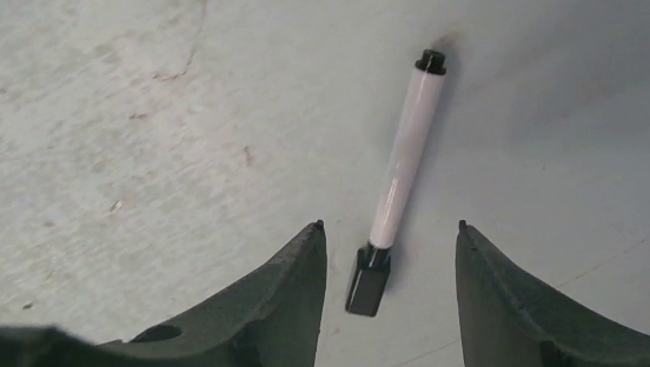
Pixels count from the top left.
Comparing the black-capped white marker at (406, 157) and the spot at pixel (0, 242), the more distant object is the spot at pixel (0, 242).
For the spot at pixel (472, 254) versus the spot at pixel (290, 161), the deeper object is the spot at pixel (290, 161).
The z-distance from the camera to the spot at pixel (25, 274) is 8.7 inches.
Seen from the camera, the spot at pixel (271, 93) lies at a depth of 6.5 inches.
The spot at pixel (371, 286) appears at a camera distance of 7.5 inches.
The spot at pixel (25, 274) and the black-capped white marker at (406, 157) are 6.4 inches apart.
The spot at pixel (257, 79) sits 6.4 inches from the camera.
